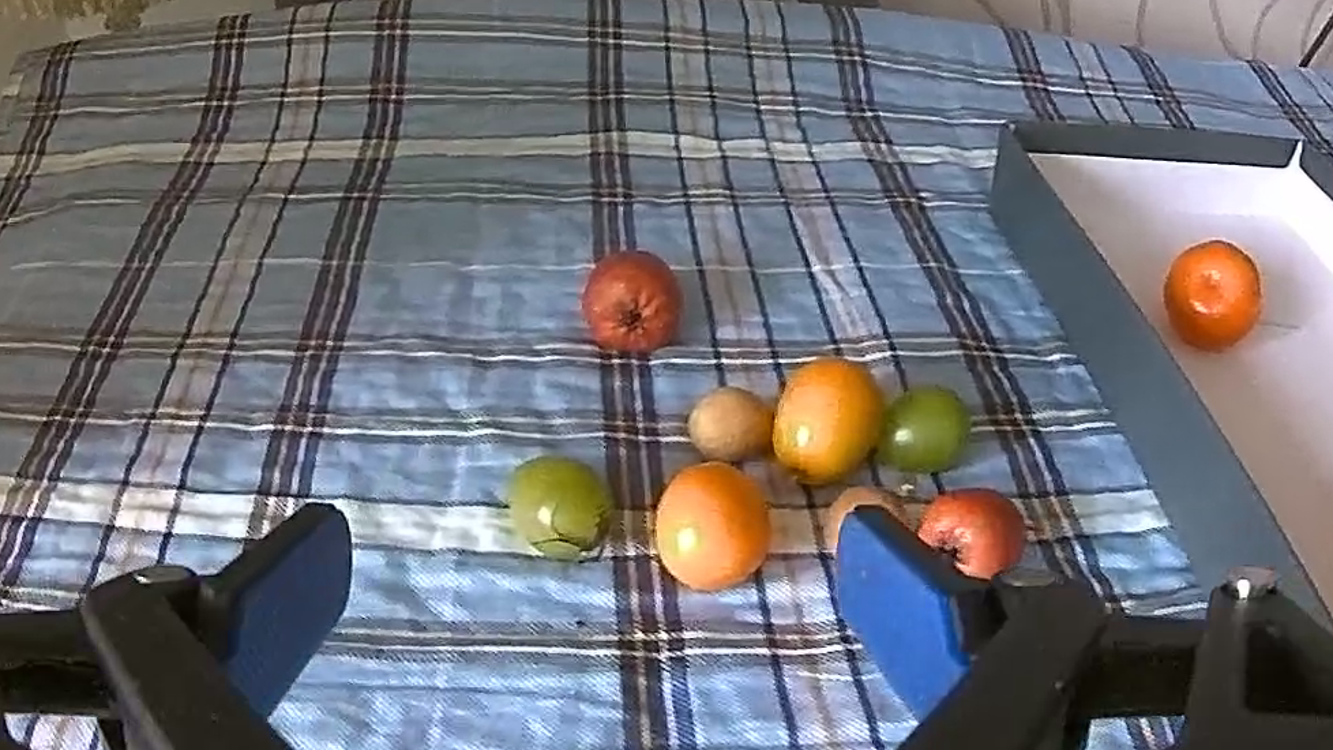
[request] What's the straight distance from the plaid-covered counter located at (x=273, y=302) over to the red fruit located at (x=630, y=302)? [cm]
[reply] 13.5 centimeters
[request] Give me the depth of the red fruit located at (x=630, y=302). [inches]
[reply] 13.1 inches
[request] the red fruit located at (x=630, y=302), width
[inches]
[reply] 1.3 inches
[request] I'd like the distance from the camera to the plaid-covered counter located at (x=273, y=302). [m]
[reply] 0.367 meters
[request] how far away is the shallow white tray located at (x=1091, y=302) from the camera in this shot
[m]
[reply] 0.325 meters
